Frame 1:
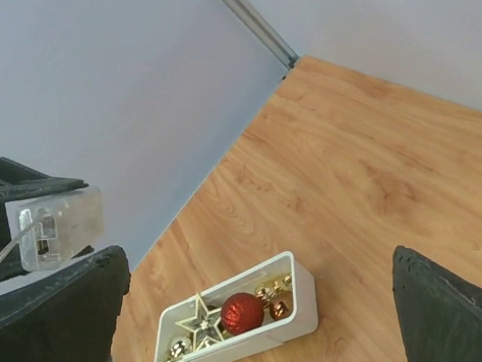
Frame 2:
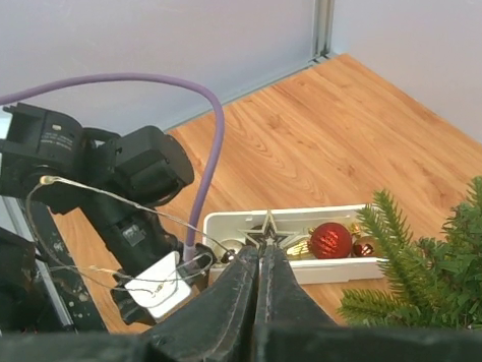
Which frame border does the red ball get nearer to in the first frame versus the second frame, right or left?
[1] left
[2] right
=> 1
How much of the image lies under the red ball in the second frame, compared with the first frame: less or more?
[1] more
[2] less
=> 1
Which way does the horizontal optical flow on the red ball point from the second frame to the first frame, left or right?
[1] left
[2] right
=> 1
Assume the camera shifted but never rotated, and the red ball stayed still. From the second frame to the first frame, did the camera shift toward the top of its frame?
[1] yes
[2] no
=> 1
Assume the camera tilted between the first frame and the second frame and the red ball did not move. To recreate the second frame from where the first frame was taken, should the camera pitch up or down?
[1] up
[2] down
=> 2
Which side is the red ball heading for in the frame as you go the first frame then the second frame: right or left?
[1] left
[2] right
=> 2
